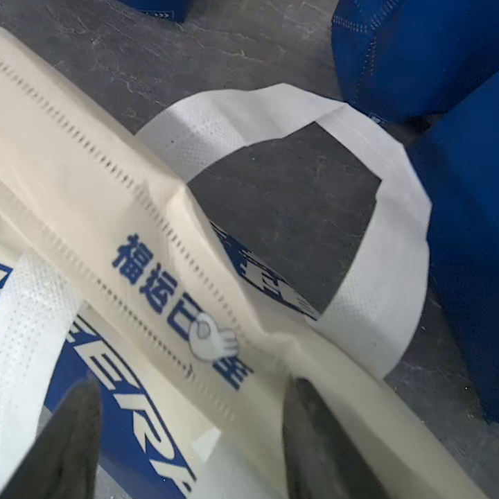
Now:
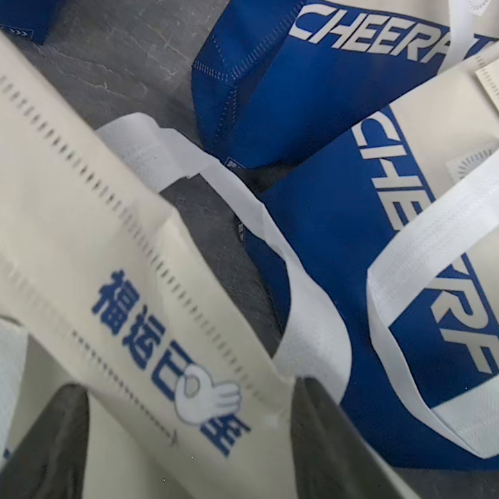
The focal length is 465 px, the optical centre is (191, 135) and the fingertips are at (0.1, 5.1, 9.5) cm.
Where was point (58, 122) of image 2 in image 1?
[82, 124]
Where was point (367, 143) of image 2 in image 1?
out of view
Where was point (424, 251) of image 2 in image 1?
out of view
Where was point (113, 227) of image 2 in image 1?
[127, 201]
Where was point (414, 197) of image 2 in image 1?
out of view
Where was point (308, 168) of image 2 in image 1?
[453, 118]
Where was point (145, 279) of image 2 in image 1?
[158, 242]
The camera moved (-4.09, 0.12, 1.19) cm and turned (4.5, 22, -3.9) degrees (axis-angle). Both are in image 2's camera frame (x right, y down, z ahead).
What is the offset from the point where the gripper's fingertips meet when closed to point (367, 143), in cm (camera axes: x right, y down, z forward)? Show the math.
Same point in image 1: out of view, so can't triangulate
Depth by eye ~ 30.4 cm
Right of the camera = (x - centre x) * depth / focal length = (367 - 191) * 30.4 / 465 = 11.5 cm
Down from the camera = (y - centre y) * depth / focal length = (143 - 135) * 30.4 / 465 = 0.5 cm
From the fingertips = (right, down, depth) - fingertips = (11.5, 0.5, 30.4) - (0.1, 5.1, 9.5) = (11.4, -4.6, 20.9) cm
If I closed now, would that point be between the fingertips? no
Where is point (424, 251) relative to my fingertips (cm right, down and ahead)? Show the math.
Same point in image 1: out of view, so can't triangulate
Depth by eye ~ 23.5 cm
Right of the camera ~ 11.8 cm
Down from the camera ~ 5.5 cm
From the fingertips = (right, down, depth) - fingertips = (11.8, 5.5, 23.5) - (0.1, 5.1, 9.5) = (11.7, 0.4, 14.0) cm
If I closed now, would that point be between the fingertips? no
